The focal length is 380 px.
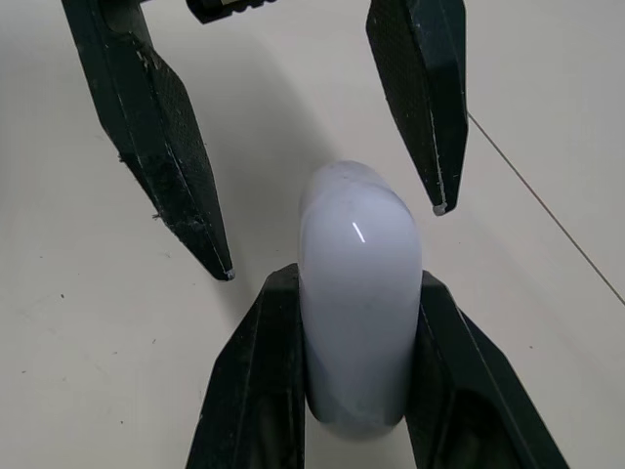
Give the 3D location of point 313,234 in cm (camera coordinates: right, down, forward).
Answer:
(0.0, 0.0, 6.5)

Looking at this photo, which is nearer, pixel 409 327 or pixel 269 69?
pixel 409 327

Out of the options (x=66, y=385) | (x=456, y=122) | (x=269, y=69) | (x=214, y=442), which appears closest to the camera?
(x=214, y=442)

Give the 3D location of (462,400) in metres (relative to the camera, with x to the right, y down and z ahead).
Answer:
(0.023, 0.025, 0.058)

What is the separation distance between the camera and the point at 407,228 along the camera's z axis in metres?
0.065

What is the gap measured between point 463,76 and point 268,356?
67 millimetres

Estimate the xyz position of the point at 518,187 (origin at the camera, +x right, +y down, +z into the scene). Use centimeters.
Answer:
(12.0, -2.8, 22.1)

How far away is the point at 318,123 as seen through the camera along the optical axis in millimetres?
206

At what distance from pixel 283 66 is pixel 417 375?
192 millimetres

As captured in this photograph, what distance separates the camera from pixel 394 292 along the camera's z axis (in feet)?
0.205

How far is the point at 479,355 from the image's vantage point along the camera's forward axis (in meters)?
0.061

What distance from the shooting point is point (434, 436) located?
0.062 meters

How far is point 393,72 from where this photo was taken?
94 mm

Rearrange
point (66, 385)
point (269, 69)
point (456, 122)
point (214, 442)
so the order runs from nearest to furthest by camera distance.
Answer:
point (214, 442) → point (456, 122) → point (66, 385) → point (269, 69)

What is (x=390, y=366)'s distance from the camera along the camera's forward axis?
66 millimetres

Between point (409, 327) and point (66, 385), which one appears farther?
point (66, 385)

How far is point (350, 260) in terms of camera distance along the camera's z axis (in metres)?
0.061

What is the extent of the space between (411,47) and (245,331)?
6.6 centimetres

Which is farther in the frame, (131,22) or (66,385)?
(66,385)

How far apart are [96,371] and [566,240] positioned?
9.16 inches

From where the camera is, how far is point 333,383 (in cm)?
6.6

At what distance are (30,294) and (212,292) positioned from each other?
66 millimetres

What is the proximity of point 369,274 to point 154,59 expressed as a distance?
63 mm
